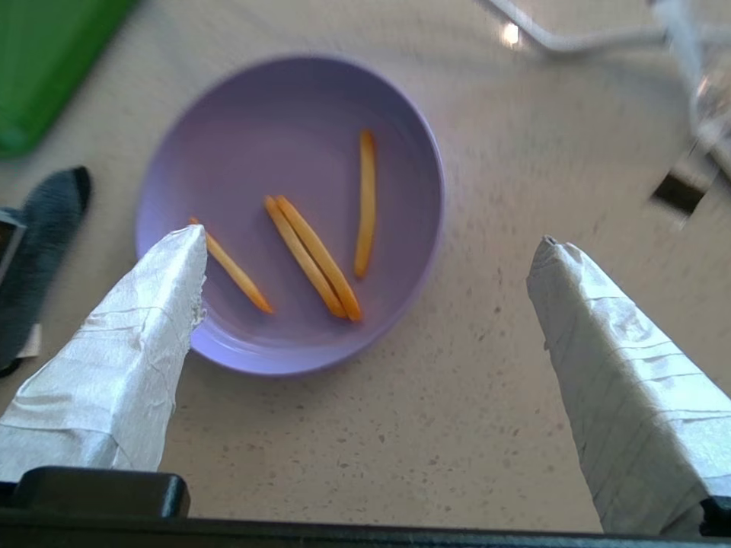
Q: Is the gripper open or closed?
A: The gripper is open.
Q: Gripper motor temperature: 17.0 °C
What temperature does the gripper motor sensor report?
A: The gripper motor temperature is 17.0 °C.
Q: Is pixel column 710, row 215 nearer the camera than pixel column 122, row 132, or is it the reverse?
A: Pixel column 710, row 215
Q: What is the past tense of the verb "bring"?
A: Brought.
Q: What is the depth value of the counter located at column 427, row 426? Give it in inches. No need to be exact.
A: About 11 inches
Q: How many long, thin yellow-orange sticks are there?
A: Four.
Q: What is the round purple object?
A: It is a shallow purple plate or bowl.
